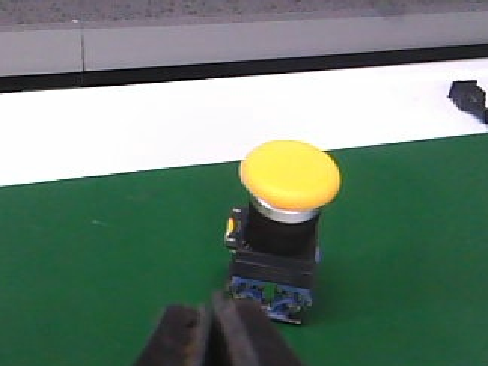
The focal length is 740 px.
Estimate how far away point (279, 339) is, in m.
0.097
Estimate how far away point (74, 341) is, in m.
0.309
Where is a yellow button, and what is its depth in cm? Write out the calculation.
Position in the image: (291, 173)
Opposite edges: (240, 176), (341, 176)
Apparent size = 341 - 240 = 101 px
Physical size ≈ 3.9 cm
Depth = focal length * physical size / apparent size = 740 * 3.9 / 101 = 28.6 cm
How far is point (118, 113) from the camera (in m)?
0.539
